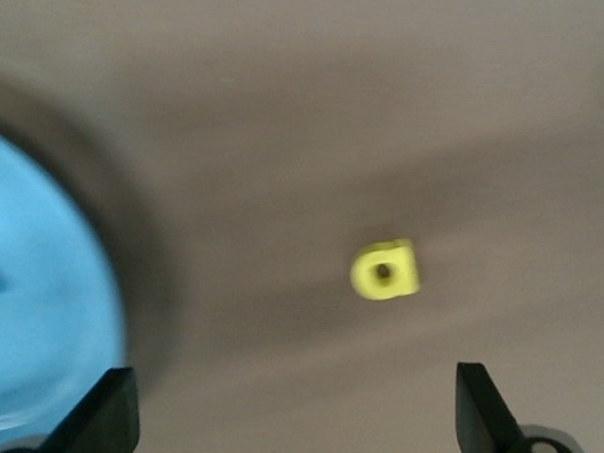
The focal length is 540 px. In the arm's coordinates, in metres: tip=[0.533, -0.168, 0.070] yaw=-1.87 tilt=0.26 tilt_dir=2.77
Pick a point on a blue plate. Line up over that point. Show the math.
Blue plate: at (3, 307)
Spot straight below the gripper: (313, 253)
Gap right in the image ≈ -0.141 m
Gap up in the image ≈ -0.022 m
Image right, in the arm's axes = (cos(yaw), sin(yaw)) = (cos(-1.87), sin(-1.87)) = (-0.295, -0.956)
Image up, in the arm's axes = (-sin(yaw), cos(yaw)) = (0.956, -0.295)
Move = gap right × image right + gap up × image up = -0.141 × (-0.295, -0.956) + (-0.022) × (0.956, -0.295) = (0.021, 0.141) m
Goal = tip + move = (0.533, -0.168) + (0.021, 0.141) = (0.554, -0.027) m
Length of the move = √(0.021² + 0.141²) = 0.143 m
Lined up already (within 0.02 m)? 0.143 ≥ 0.02, so no
